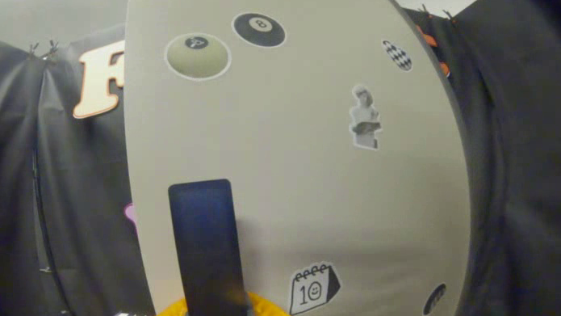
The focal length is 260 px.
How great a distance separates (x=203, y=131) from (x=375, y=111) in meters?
0.12

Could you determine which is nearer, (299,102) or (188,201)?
(188,201)

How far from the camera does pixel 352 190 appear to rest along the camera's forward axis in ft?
0.54

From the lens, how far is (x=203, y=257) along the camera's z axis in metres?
0.09

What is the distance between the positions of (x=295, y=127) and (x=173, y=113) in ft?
0.23

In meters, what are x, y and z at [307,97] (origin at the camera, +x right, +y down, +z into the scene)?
(0.019, -0.045, 0.168)

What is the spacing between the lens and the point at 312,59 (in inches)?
7.00

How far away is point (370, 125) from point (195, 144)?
0.395ft

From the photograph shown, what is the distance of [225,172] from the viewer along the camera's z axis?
13.8 centimetres

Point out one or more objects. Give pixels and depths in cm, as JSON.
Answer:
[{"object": "cabinet door", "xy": [300, 174], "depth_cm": 15.4}, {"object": "handle", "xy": [207, 255], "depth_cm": 9.5}]

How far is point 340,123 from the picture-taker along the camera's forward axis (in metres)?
0.17

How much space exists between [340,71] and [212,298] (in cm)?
18.2

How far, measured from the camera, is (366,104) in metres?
0.18

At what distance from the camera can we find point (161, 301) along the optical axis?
107mm

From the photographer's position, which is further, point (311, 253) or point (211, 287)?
point (311, 253)

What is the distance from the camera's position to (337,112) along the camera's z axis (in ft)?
0.57

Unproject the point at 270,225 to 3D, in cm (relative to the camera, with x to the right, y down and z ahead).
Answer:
(-0.5, 4.2, 14.1)
